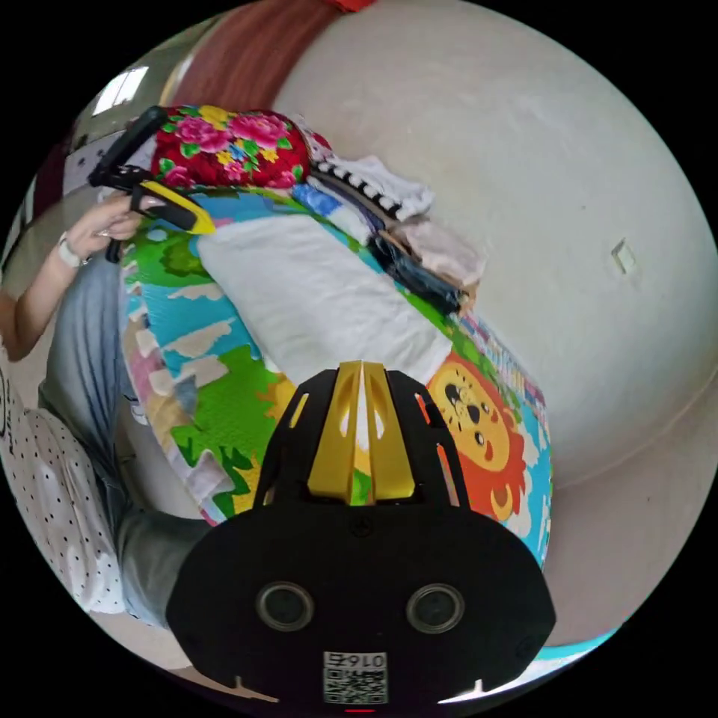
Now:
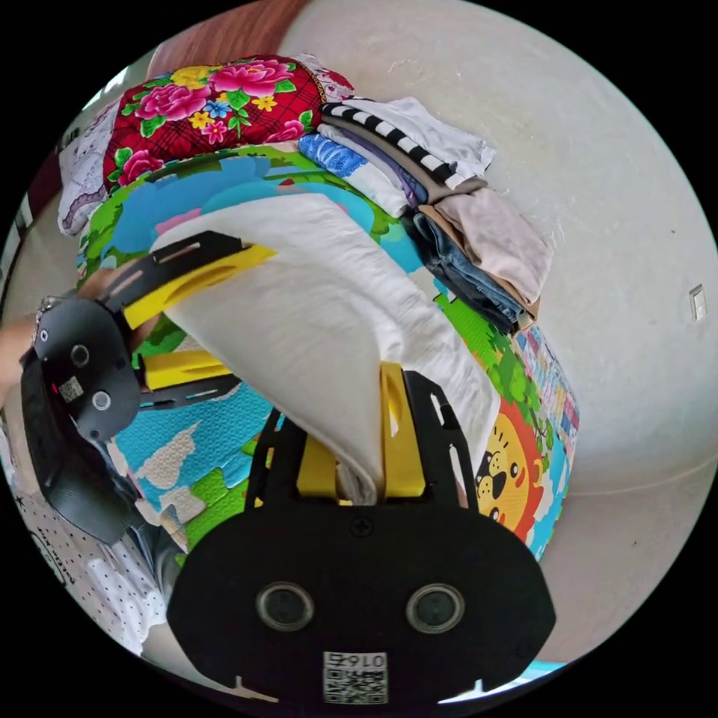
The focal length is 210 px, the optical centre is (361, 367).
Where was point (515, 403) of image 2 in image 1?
[472, 363]
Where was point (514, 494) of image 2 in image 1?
[494, 429]
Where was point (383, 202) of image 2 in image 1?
[354, 233]
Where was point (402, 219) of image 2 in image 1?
[368, 247]
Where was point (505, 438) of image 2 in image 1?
[469, 382]
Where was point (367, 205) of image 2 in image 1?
[343, 235]
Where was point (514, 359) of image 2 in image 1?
[464, 337]
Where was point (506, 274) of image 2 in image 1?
[442, 268]
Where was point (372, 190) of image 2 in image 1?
[347, 225]
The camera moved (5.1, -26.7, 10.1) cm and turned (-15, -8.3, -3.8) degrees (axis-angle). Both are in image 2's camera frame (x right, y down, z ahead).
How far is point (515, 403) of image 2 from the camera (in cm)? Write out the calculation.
In image 1: (472, 363)
Lens distortion: too large to triangulate
Estimated depth ≈ 51.6 cm
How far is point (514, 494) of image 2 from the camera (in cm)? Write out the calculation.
In image 1: (494, 429)
Lens distortion: too large to triangulate
Estimated depth ≈ 40.6 cm
